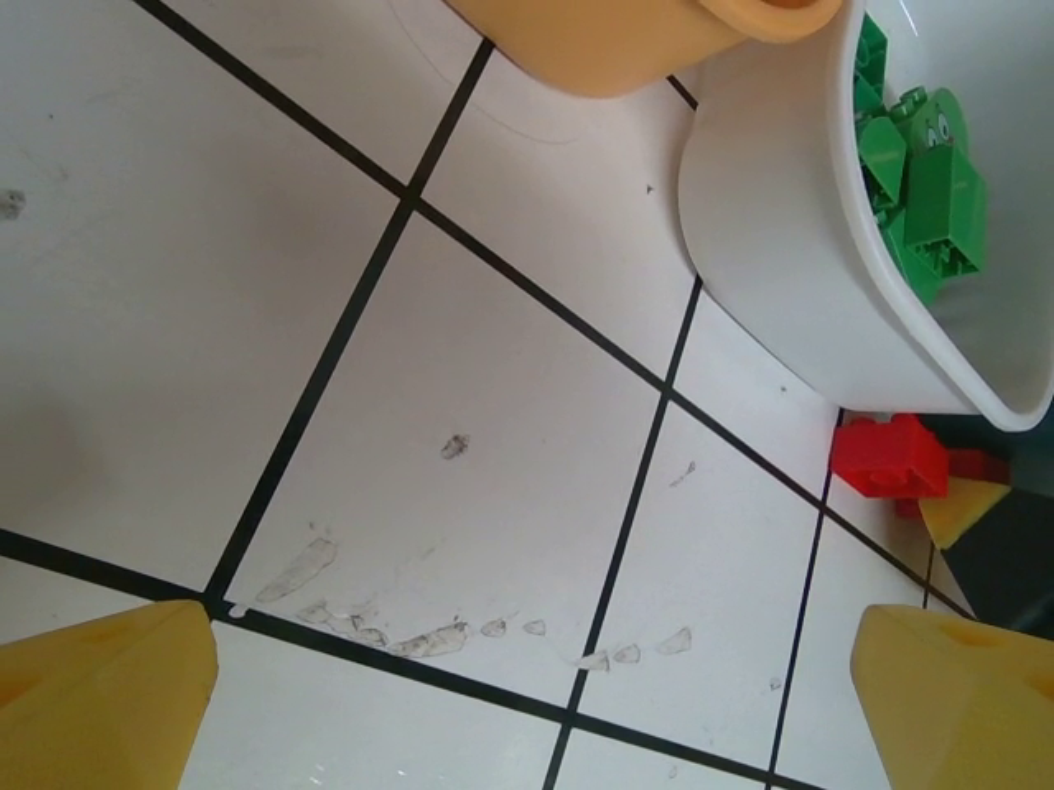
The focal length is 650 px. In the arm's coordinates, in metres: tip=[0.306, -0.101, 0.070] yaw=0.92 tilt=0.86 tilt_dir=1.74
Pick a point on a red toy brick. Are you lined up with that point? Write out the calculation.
Red toy brick: pixel (891, 460)
Spot straight below the gripper: (355, 581)
Offset right in the picture ~ 0.202 m
Offset up in the picture ~ 0.030 m
Picture right, in the arm's axes = (cos(yaw), sin(yaw)) = (cos(0.92), sin(0.92)) = (0.606, 0.796)
Picture up, in the arm's axes = (-sin(yaw), cos(yaw)) = (-0.796, 0.606)
Move = offset right * picture right + offset up * picture up = 0.202 * (0.606, 0.796) + 0.030 * (-0.796, 0.606) = (0.099, 0.179) m
Target = tip + move = (0.306, -0.101) + (0.099, 0.179) = (0.405, 0.078) m
Distance to move = sqrt(0.099**2 + 0.179**2) = 0.205 m
Lined up (within 0.02 m)? 0.205 >= 0.02, so no
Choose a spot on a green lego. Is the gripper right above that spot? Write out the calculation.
Green lego: pixel (946, 223)
Spot straight below the gripper: (355, 581)
Offset right in the picture ~ 0.193 m
Offset up in the picture ~ 0.113 m
Picture right, in the arm's axes = (cos(yaw), sin(yaw)) = (cos(0.92), sin(0.92)) = (0.606, 0.796)
Picture up, in the arm's axes = (-sin(yaw), cos(yaw)) = (-0.796, 0.606)
Move = offset right * picture right + offset up * picture up = 0.193 * (0.606, 0.796) + 0.113 * (-0.796, 0.606) = (0.027, 0.222) m
Target = tip + move = (0.306, -0.101) + (0.027, 0.222) = (0.333, 0.121) m
Distance to move = sqrt(0.027**2 + 0.222**2) = 0.224 m
Lined up (within 0.02 m)? 0.224 >= 0.02, so no
